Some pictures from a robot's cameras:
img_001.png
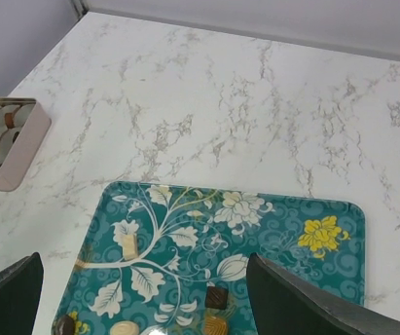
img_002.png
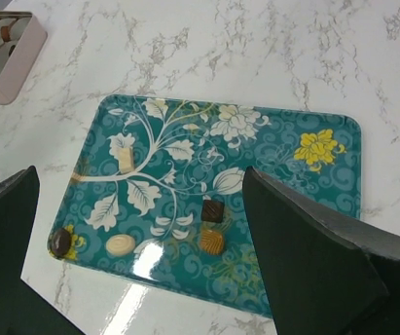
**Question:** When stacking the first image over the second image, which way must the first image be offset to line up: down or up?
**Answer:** Up

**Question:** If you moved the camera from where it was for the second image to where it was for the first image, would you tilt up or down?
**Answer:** Up

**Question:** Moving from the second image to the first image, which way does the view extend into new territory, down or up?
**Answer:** Up

